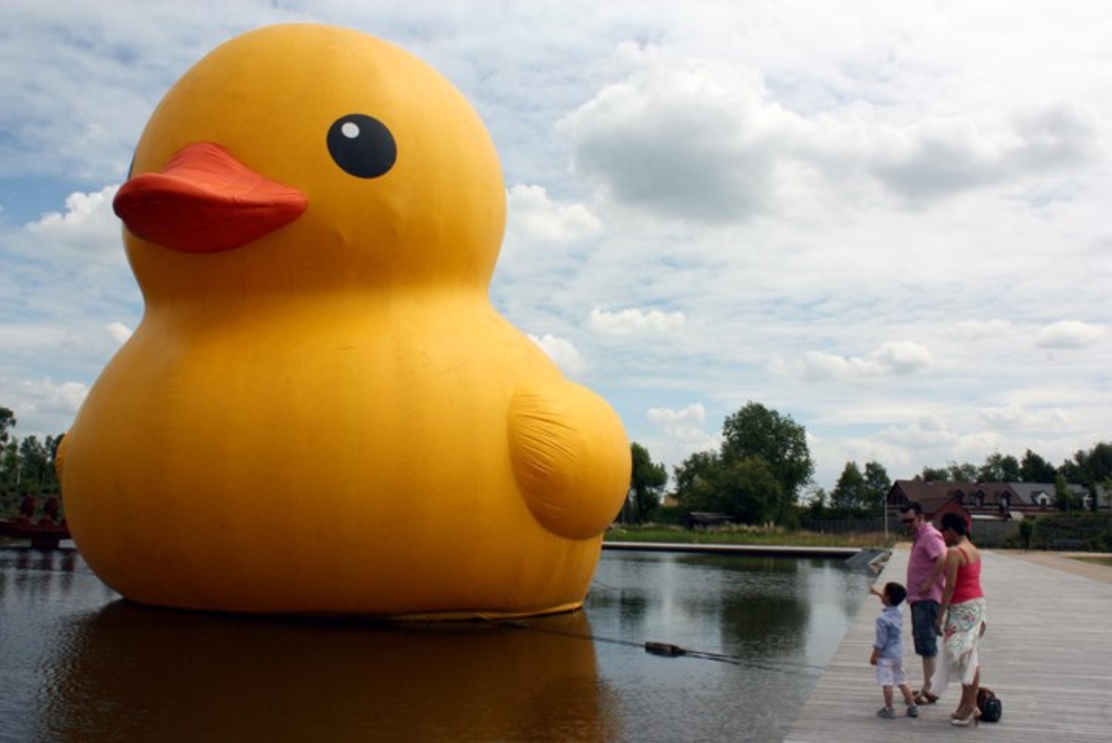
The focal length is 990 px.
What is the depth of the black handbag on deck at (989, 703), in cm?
593.4
